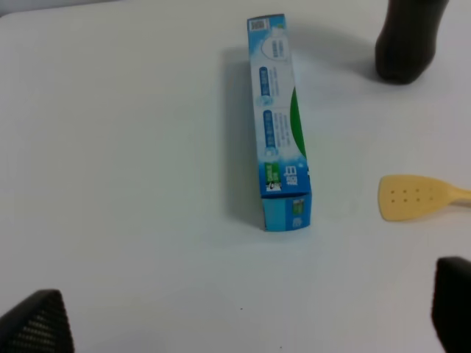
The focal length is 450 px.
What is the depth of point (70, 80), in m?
0.593
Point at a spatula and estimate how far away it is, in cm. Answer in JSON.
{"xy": [406, 196], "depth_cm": 42.8}
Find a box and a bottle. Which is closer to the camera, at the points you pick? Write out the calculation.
Box: at (283, 170), depth ≈ 37.9 cm
Bottle: at (406, 43), depth ≈ 46.8 cm
Comparison: 37.9 < 46.8
Closer: box
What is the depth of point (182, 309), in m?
0.380
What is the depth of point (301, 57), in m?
0.576
